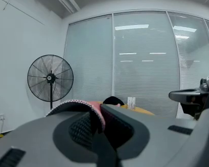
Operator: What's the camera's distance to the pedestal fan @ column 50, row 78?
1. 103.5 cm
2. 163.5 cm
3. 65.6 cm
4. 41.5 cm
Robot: 1
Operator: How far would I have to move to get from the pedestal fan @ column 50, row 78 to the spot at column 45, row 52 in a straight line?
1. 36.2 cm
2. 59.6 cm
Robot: 2
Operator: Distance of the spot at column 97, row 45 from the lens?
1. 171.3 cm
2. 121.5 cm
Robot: 2
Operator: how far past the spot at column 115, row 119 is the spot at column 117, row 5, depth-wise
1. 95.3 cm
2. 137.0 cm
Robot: 1
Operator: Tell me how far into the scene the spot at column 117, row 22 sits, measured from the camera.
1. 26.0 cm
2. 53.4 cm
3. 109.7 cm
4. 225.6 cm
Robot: 3
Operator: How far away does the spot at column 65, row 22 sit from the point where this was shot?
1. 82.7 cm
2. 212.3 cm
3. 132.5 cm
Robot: 3
